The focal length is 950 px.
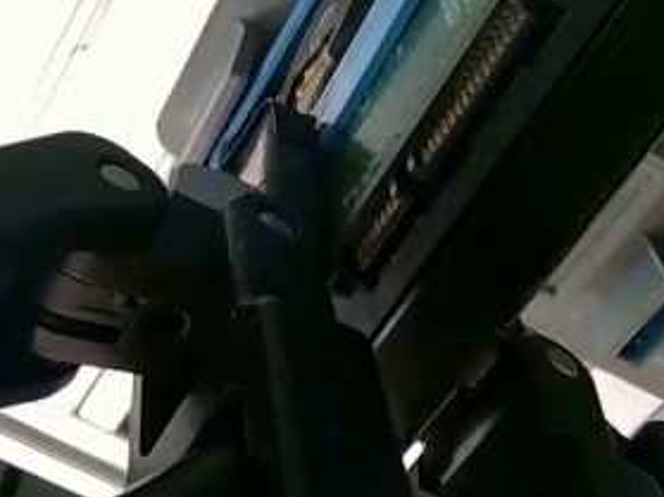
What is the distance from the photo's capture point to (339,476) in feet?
0.258

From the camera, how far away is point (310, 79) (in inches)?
7.44

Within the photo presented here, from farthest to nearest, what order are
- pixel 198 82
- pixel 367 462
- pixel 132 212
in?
pixel 198 82
pixel 132 212
pixel 367 462

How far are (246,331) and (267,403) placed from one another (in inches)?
0.48

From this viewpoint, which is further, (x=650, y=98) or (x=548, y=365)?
(x=548, y=365)

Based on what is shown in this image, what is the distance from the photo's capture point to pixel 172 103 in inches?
11.11

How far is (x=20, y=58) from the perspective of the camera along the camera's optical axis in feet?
0.913

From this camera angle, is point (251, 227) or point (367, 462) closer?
point (367, 462)

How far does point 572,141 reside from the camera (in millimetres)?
103

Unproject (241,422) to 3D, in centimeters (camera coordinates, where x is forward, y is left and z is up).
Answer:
(9.1, 0.9, -1.7)

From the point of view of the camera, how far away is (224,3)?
10.53 inches

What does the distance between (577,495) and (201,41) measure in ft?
0.679

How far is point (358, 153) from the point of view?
5.43 inches

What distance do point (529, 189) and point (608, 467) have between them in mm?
31

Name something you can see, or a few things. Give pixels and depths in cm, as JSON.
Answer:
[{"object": "disk", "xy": [496, 101], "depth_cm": 10.8}]

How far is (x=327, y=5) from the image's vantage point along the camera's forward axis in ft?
0.654

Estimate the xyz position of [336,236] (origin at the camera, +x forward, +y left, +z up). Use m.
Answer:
(0.125, -0.001, 0.002)

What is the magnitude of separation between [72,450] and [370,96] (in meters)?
0.259
